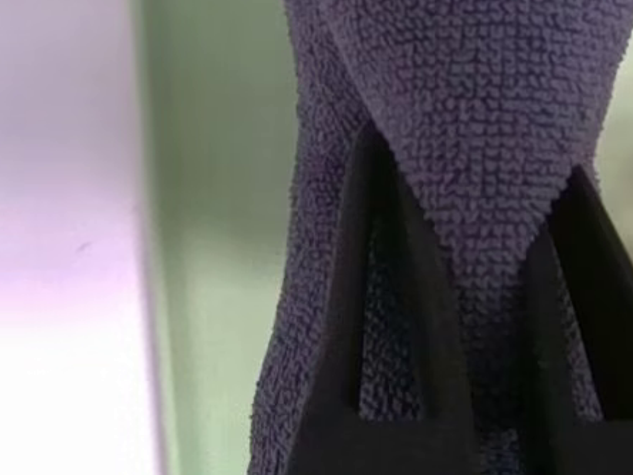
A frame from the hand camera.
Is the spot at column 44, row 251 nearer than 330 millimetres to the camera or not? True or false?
true
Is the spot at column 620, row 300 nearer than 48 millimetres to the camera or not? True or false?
false
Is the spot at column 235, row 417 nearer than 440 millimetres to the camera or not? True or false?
true
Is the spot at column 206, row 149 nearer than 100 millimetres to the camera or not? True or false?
false
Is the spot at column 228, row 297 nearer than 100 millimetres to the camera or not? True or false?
false
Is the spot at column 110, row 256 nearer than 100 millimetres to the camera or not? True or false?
false
